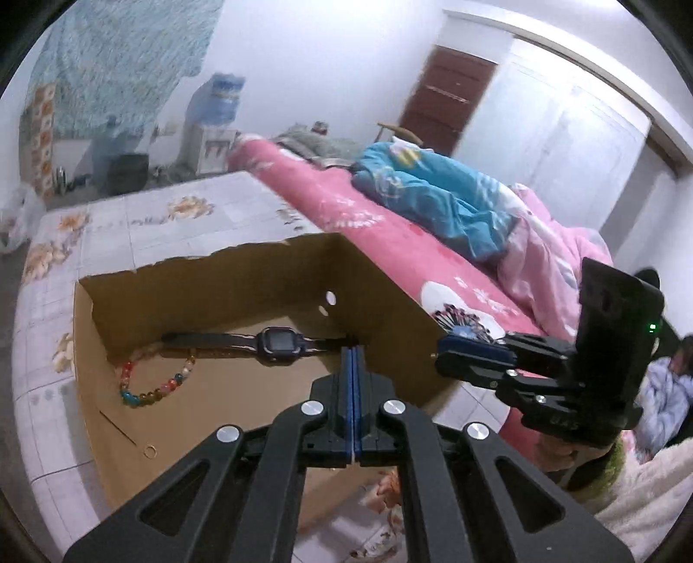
Q1. Find the distance between the spot at pixel (477, 283) and the camera.
A1. 56.6cm.

Q2. How far off is the spot at pixel (491, 210) from the spot at pixel (362, 390)?
A2. 75.8cm.

Q3. What's the camera's distance to the spot at pixel (339, 245)?
A3. 31.3cm.

Q4. Measure the straight-line distance from the spot at pixel (259, 182) to the spot at pixel (425, 337).
A4. 55.3cm.

